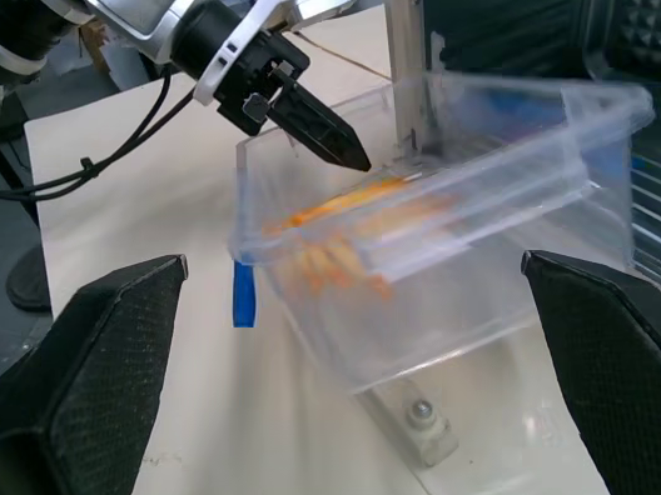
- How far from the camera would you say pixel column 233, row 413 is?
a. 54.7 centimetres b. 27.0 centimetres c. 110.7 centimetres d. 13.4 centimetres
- b
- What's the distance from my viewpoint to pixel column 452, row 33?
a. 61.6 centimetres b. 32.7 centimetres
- b
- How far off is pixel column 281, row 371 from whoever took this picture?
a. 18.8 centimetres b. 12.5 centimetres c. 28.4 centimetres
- c
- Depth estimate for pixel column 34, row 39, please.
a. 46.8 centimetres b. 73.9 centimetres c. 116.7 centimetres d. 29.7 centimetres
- d
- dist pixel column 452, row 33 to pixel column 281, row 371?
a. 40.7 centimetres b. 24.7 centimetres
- b
